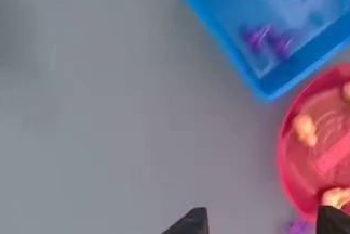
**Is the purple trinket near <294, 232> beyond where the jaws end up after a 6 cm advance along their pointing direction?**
Yes.

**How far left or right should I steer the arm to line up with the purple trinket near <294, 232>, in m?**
right 0.044

